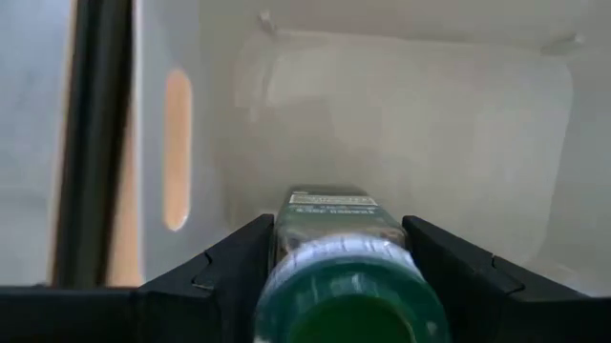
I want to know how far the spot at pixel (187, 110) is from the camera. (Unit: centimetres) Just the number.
16.4
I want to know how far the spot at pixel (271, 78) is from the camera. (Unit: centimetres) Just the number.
16.2
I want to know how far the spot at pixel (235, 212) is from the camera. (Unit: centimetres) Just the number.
17.3
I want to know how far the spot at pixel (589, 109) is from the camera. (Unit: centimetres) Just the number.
16.4
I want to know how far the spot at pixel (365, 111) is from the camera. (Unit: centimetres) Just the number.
16.5
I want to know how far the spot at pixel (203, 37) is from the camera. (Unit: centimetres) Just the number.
16.0
